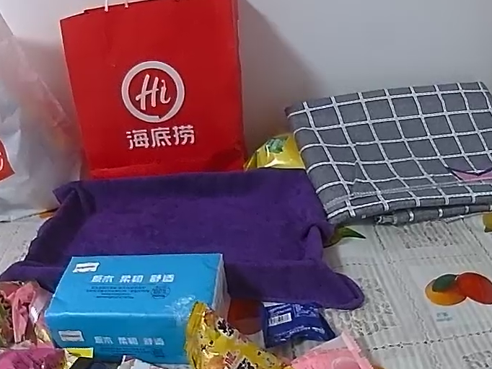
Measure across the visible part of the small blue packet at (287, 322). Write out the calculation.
True size ≈ 5.6 cm
Edge pixels: (263, 325), (324, 319)
Size in the image = √((324 - 263)² + (325 - 319)²) = 61 px
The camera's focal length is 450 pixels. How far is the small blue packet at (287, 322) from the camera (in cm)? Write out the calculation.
Distance = focal length · true size / size in the image = 450 · 5.6 / 61 = 41.3 cm
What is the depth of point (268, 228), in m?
0.540
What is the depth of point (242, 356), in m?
0.313
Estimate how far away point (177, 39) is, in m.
0.501
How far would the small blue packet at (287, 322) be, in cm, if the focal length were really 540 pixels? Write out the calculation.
Distance = focal length · true size / size in the image = 540 · 5.6 / 61 = 49.6 cm
